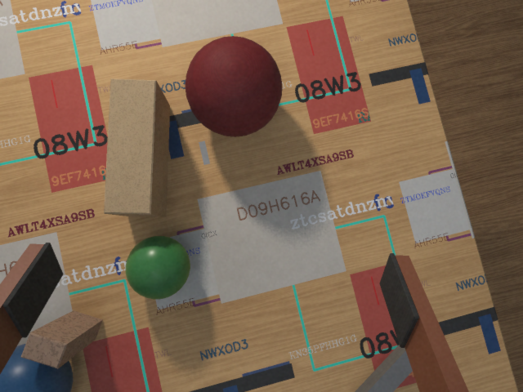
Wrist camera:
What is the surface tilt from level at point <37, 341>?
1 degree.
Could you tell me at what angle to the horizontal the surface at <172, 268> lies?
35 degrees.
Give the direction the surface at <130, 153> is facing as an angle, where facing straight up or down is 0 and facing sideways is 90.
0 degrees.
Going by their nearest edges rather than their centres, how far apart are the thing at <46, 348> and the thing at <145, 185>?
76 mm.
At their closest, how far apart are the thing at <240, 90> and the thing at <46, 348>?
155 mm.
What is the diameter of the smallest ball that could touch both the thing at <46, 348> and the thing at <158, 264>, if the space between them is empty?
37 mm.
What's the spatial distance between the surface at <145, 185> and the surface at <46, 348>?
107 mm.
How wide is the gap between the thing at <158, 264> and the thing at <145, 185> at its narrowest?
14 mm.
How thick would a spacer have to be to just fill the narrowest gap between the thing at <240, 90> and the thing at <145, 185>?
16 mm.
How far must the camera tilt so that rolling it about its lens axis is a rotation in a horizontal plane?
6 degrees.
